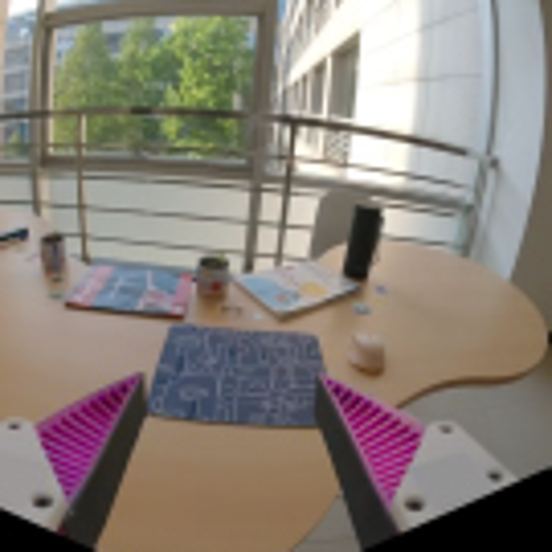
Pick the farther one: the mouse at <365, 353> or the surface at <320, 231>.
The surface at <320, 231>
Estimate how far the wooden counter at <18, 345> lies from the patterned mat at <235, 378> in the physical scene. Give it in feet.
1.4 ft
From this vantage point, how far off is the patterned mat at <235, 378> (feet)?
2.0 ft
Measure how much further back the surface at <341, 124> is relative to the wooden counter at <18, 345>. Give it in feet.
4.5 ft
how far away is the surface at <136, 202> from the camera in this shot
Give it in feet.
7.0 ft
